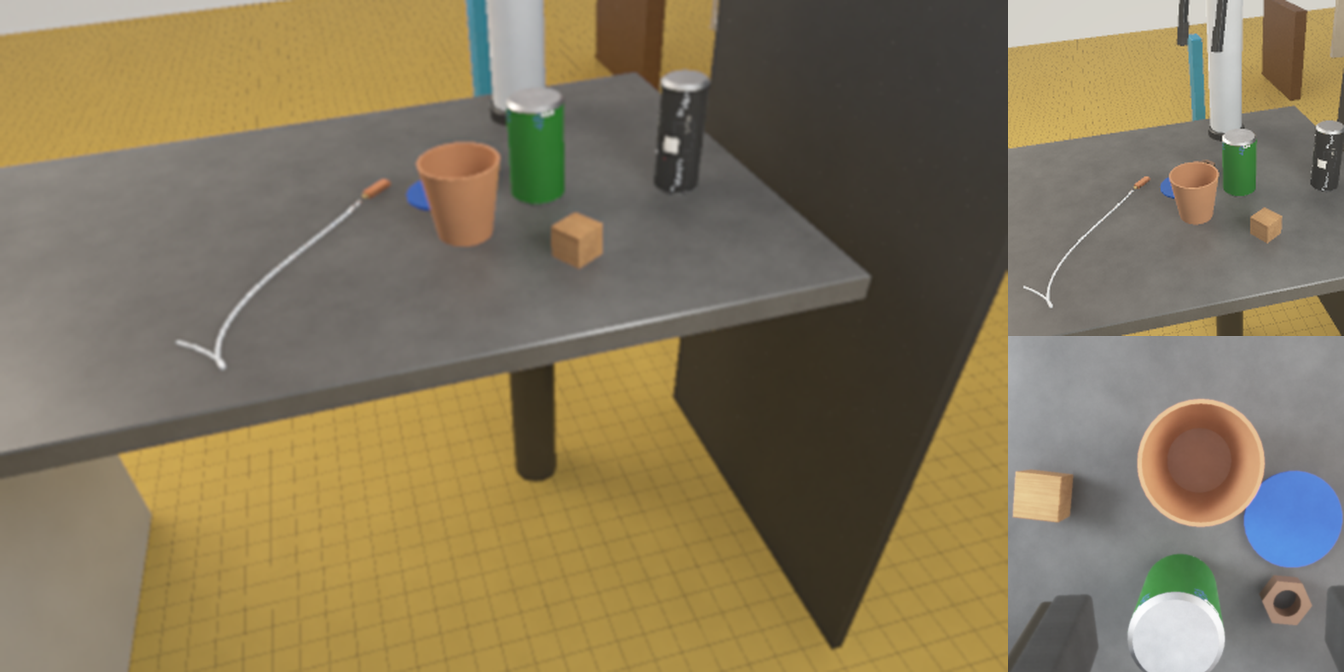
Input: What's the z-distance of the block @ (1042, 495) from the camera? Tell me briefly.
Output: Around 388 mm.
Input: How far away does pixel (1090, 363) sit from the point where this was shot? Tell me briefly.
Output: I'd estimate 411 mm.
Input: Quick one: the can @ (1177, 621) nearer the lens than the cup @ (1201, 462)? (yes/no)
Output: yes
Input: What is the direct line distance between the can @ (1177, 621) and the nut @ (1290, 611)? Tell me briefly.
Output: It comes to 152 mm.
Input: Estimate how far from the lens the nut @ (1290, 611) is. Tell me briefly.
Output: Estimated at 420 mm.
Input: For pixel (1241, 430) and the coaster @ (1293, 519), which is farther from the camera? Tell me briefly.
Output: Looks like the coaster @ (1293, 519).
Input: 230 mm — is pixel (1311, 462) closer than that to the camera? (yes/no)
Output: no
